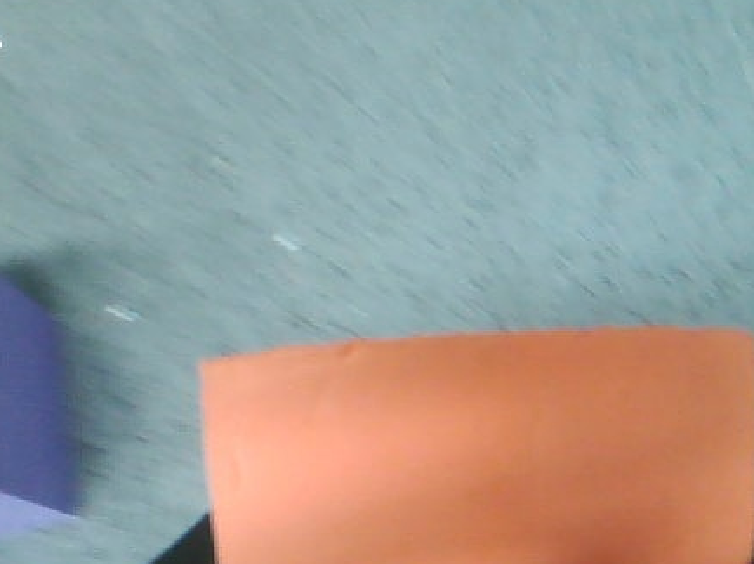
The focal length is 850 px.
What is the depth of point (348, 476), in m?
0.083
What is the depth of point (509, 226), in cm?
26.2
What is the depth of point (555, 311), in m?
0.252
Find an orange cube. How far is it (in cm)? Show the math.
Location: (483, 549)
Edges: (218, 555), (753, 555)
Apparent span = 753 - 218 = 535 px
True span ≈ 5.4 cm
Distance = focal length × true span / apparent span = 850 × 5.4 / 535 = 8.6 cm
